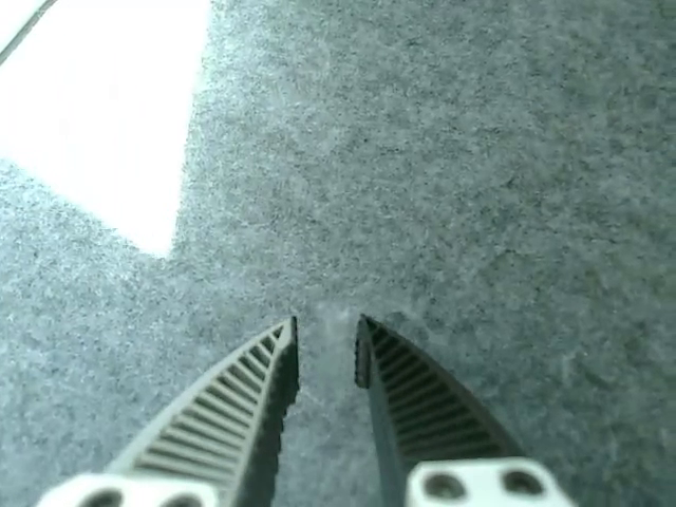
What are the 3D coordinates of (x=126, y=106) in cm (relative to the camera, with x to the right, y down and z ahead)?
(-9.5, -6.7, 21.8)

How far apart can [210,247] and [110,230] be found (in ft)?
0.141

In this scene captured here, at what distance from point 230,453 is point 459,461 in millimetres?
40

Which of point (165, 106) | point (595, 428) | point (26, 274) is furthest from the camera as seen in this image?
point (165, 106)

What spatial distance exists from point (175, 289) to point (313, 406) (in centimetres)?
7.1

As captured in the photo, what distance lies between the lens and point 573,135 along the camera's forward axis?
208mm

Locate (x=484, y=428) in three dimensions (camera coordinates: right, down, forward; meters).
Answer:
(0.028, 0.032, 0.089)

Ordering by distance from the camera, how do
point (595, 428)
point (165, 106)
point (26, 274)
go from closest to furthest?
point (595, 428)
point (26, 274)
point (165, 106)

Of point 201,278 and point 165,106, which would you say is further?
point 165,106

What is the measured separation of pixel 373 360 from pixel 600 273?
0.120 metres

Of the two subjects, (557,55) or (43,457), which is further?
(557,55)

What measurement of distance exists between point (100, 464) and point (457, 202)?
16.7 centimetres

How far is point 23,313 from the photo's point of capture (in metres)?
0.187

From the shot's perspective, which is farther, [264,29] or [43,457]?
[264,29]

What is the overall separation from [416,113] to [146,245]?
0.130 m

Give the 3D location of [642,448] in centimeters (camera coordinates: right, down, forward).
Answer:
(10.7, 6.8, 16.6)

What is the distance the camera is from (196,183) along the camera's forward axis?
8.08 inches

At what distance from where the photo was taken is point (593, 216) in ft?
0.643

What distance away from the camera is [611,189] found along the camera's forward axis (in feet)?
0.655

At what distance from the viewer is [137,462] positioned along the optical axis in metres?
0.083

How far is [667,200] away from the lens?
19.8cm

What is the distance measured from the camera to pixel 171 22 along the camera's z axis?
0.233 m

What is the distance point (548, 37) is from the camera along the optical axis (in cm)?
22.6
